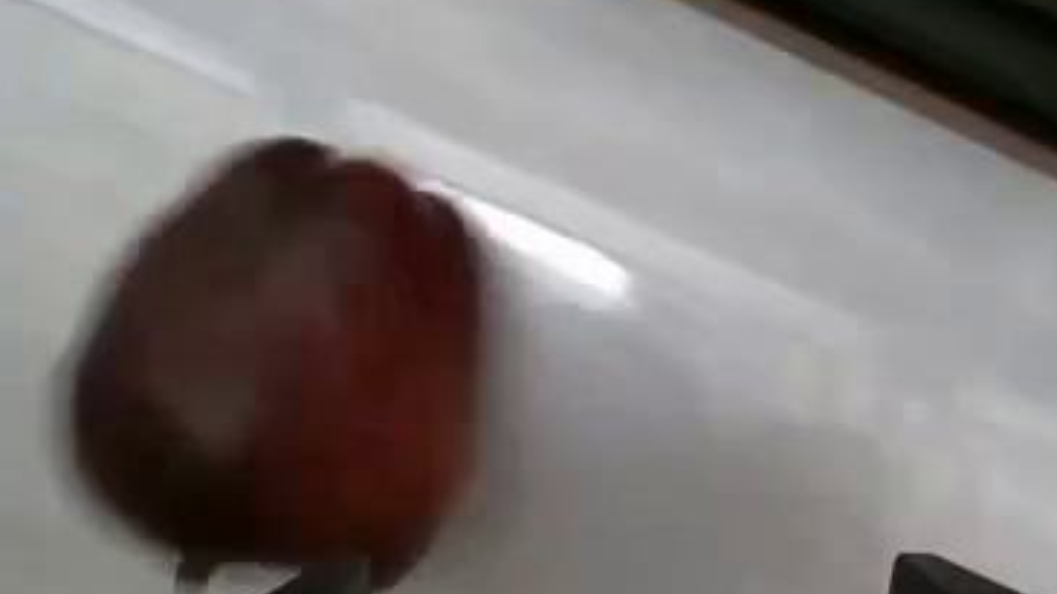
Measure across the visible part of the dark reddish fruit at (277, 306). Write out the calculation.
True span ≈ 6.5 cm
Endpoints: (273, 564), (280, 141)
Span in the image = √((280 - 273)² + (564 - 141)²) = 423 px
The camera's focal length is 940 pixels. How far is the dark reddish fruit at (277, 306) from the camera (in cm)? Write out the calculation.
Depth = focal length · true span / span in the image = 940 · 6.5 / 423 = 14.4 cm
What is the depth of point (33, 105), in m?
0.199
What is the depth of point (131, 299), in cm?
13.8
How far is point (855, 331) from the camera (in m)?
0.189
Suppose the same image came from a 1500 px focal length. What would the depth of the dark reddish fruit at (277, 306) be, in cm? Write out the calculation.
Depth = focal length · true span / span in the image = 1500 · 6.5 / 423 = 23.0 cm
